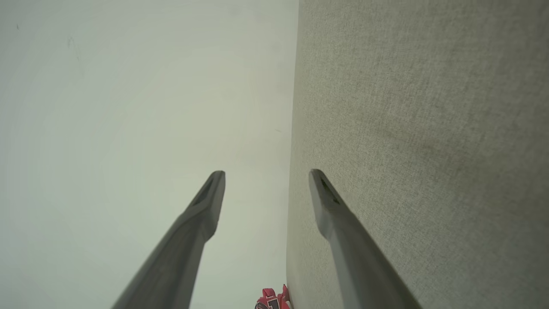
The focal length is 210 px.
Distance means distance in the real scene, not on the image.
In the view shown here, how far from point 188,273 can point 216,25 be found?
609 mm

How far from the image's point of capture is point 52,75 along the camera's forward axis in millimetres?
516

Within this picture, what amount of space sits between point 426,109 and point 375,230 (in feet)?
0.36

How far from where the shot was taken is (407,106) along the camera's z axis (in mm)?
143

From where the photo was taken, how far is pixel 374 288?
59 millimetres

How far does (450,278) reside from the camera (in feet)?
0.41

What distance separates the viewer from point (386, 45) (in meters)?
0.15

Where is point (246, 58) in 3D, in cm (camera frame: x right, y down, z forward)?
(-7.7, -30.0, 56.2)

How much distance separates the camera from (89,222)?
0.76 metres

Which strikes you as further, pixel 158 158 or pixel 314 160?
pixel 158 158

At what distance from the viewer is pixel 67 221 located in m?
0.74

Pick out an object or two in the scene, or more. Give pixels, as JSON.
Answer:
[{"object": "red garment", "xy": [272, 300]}]

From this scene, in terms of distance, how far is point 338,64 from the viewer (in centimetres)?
21.9

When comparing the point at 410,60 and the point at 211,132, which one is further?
the point at 211,132

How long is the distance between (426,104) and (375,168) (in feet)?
0.21

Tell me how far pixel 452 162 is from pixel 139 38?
67.1cm

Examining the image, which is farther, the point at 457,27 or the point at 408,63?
the point at 408,63

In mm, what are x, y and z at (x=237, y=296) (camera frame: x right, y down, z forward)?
(-199, 663, 1101)
